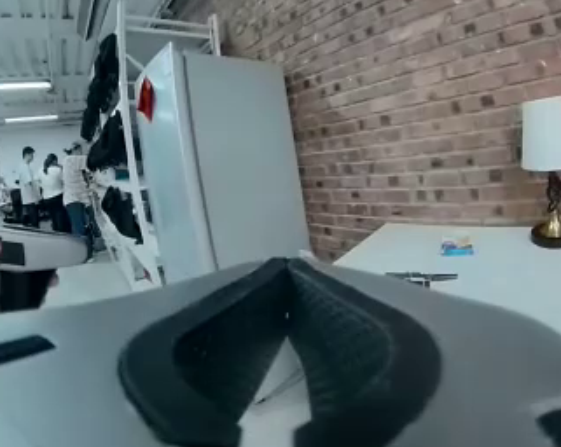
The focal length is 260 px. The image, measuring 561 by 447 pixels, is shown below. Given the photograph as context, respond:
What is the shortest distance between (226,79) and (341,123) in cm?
51.1

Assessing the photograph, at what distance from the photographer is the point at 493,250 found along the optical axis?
633 millimetres

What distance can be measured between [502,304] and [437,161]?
53.1cm

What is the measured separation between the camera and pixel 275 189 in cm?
111.7

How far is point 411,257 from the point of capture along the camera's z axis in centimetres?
74.5

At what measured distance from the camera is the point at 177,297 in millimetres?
76

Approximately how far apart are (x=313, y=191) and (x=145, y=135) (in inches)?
32.25

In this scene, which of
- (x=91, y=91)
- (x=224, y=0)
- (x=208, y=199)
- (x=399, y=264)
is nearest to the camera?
(x=399, y=264)

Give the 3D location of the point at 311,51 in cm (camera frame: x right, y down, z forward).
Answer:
(14.3, -75.3, 99.1)

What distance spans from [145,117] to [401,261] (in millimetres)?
1101

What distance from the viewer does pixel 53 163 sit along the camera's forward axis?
3819 millimetres

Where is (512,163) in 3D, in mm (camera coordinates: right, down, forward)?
(709, -128, 640)

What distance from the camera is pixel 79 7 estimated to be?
1561mm

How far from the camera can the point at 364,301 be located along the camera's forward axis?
7.4 cm

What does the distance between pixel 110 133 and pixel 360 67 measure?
1.207 meters

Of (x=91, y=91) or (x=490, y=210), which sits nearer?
(x=490, y=210)

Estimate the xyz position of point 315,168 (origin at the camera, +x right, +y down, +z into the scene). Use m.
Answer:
(0.165, -0.252, 1.219)

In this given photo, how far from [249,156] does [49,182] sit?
15.344 ft

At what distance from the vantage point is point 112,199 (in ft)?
5.058

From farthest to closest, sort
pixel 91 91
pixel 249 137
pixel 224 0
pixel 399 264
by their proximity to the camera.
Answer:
pixel 91 91, pixel 224 0, pixel 249 137, pixel 399 264

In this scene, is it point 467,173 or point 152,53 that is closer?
point 467,173

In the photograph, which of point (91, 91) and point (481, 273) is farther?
point (91, 91)

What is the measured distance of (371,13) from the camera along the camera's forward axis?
736mm
